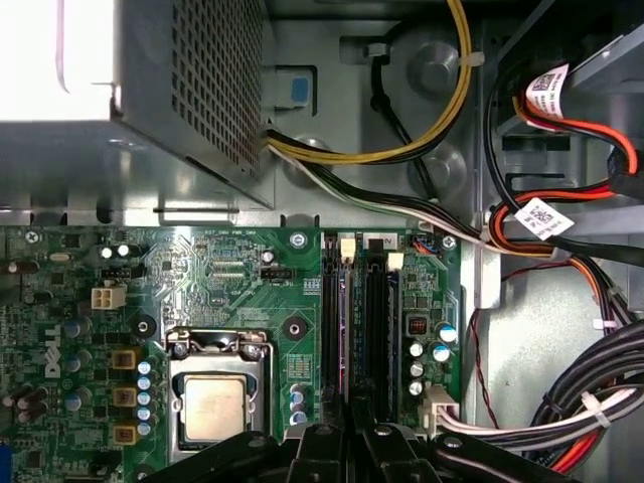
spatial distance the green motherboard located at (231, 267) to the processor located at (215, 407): 7 centimeters
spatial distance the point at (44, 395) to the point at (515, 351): 24 centimeters
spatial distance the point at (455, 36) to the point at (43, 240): 23 centimeters
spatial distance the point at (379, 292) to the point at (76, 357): 15 centimeters
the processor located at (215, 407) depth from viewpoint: 19 centimeters
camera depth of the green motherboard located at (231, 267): 20 centimeters
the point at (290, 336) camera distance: 19 centimeters
